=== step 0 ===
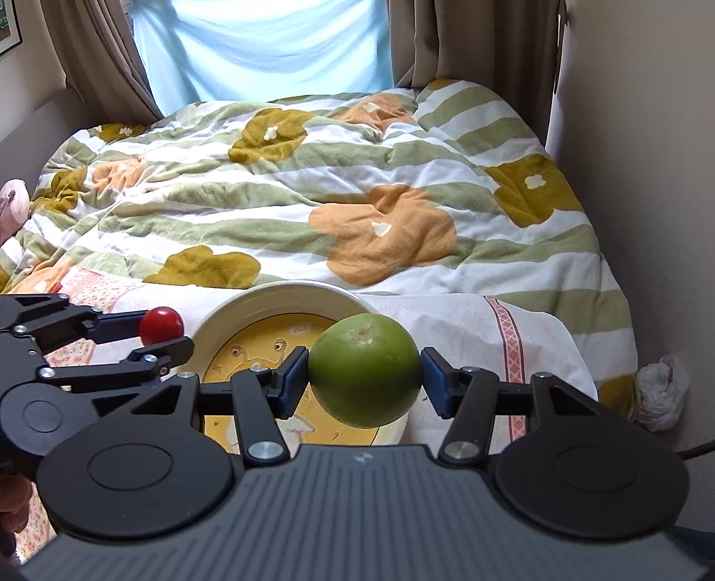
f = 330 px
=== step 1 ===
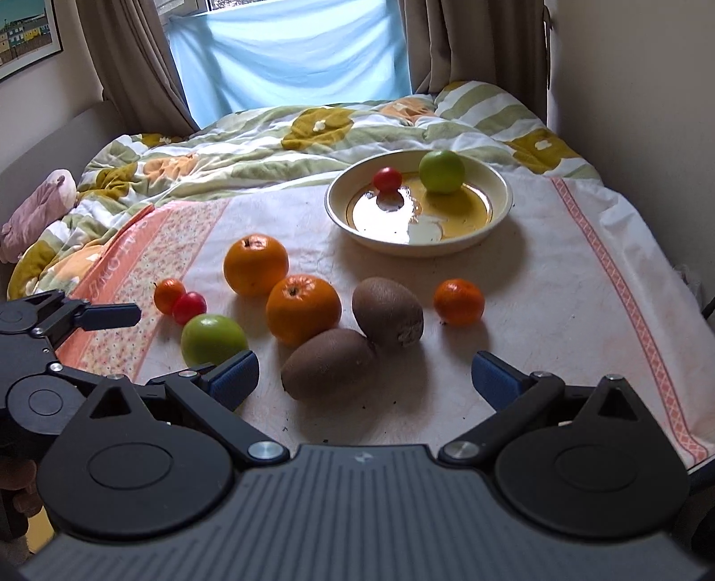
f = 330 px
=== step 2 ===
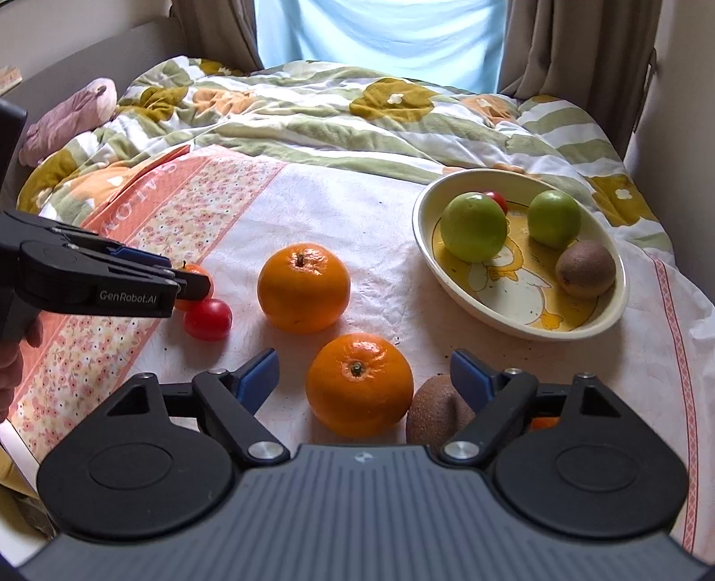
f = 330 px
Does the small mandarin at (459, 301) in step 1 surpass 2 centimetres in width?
yes
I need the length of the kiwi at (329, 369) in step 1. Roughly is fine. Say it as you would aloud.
six centimetres
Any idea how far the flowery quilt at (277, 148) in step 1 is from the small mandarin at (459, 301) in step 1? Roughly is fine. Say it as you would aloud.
ninety-four centimetres
